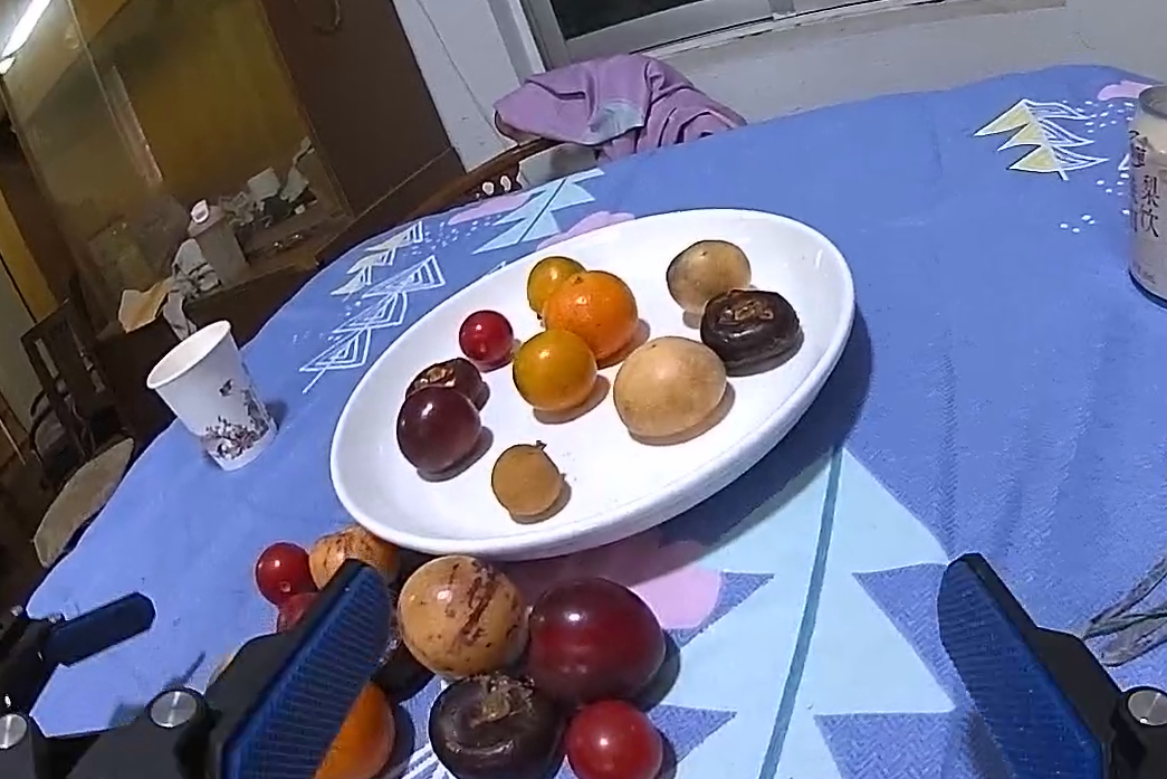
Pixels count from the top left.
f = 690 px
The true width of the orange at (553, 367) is 3.7 centimetres.
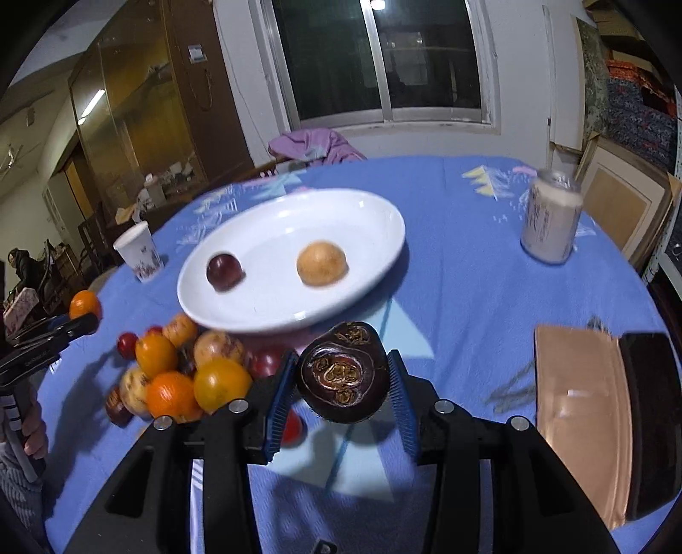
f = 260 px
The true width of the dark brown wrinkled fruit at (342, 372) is 4.2 centimetres.
